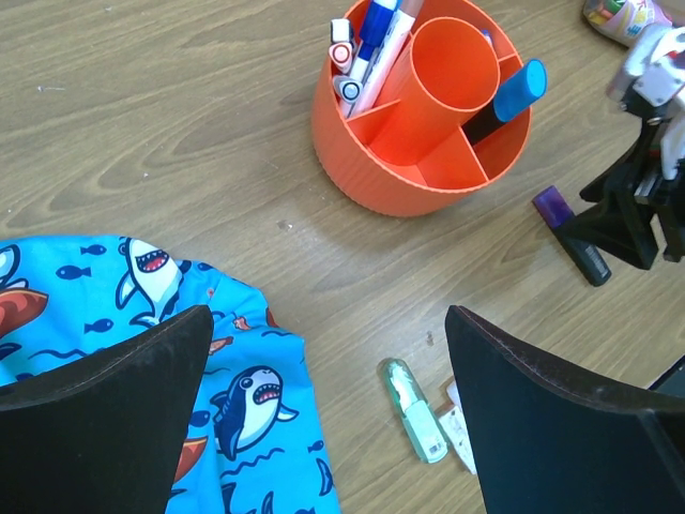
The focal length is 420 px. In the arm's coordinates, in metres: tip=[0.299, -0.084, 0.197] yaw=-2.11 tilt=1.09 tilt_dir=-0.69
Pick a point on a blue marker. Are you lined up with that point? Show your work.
Blue marker: pixel (524, 88)
Going straight down, the gripper lands at: (281, 329)
Error right in the picture ~ 0.132 m
Error up in the picture ~ 0.141 m
Picture right, in the arm's axes = (cos(yaw), sin(yaw)) = (cos(-2.11), sin(-2.11)) = (-0.513, -0.858)
Picture up, in the arm's axes = (-sin(yaw), cos(yaw)) = (0.858, -0.513)
Move = error right * picture right + error up * picture up = 0.132 * (-0.513, -0.858) + 0.141 * (0.858, -0.513) = (0.053, -0.186) m
Goal = tip + move = (0.299, -0.084) + (0.053, -0.186) = (0.352, -0.270) m
Length of the move = sqrt(0.053**2 + (-0.186)**2) = 0.193 m
Lined up (within 0.02 m)? 0.193 >= 0.02, so no
